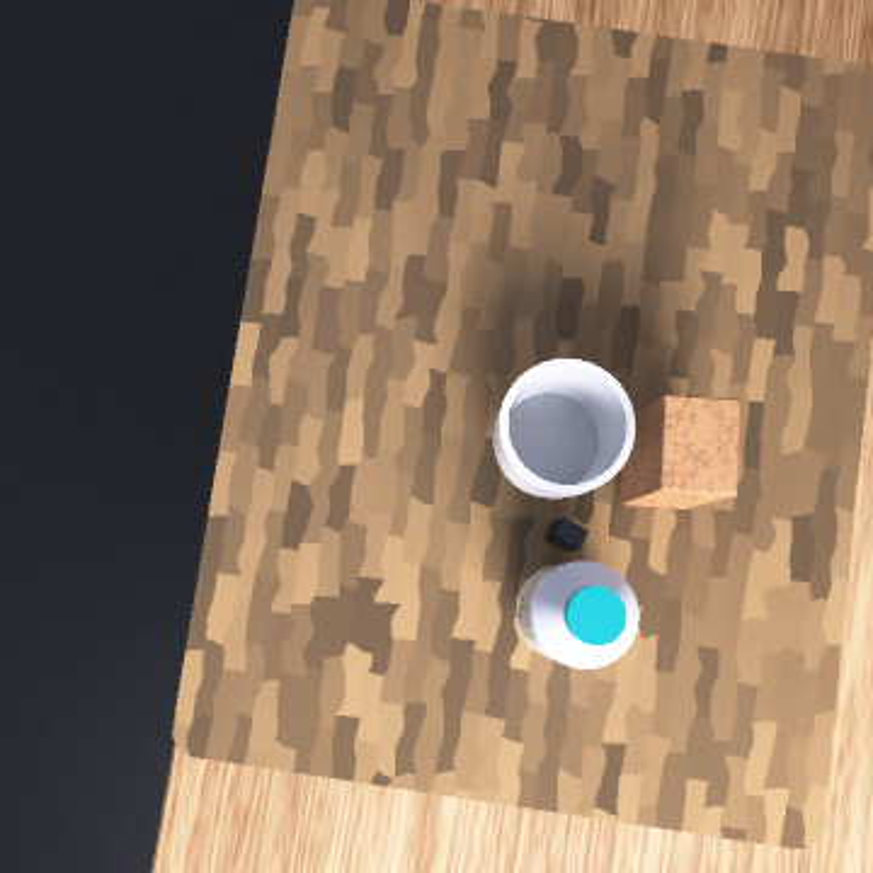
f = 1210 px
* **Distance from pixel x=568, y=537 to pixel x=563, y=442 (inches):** 3
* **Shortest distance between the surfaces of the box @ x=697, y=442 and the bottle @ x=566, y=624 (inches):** 2
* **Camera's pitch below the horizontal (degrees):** 82
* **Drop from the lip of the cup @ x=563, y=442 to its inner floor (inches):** 3
